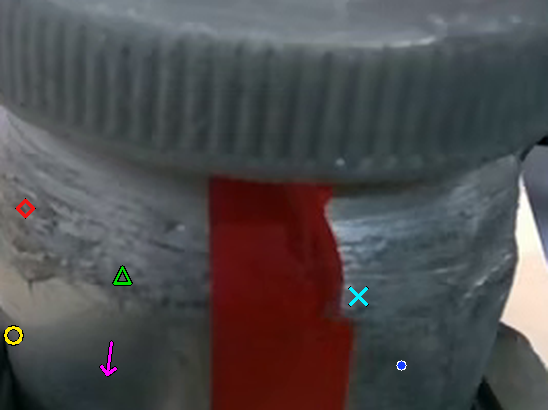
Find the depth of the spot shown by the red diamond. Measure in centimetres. 5.9 centimeters.
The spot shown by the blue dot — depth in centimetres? 6.1 centimeters.
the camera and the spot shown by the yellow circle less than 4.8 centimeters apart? No.
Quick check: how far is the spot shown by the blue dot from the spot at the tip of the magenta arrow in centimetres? 2.2 centimeters.
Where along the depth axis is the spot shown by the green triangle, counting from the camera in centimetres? 5.7 centimeters.
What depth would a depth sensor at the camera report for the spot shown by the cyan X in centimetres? 5.8 centimeters.
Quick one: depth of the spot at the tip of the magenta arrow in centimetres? 5.9 centimeters.
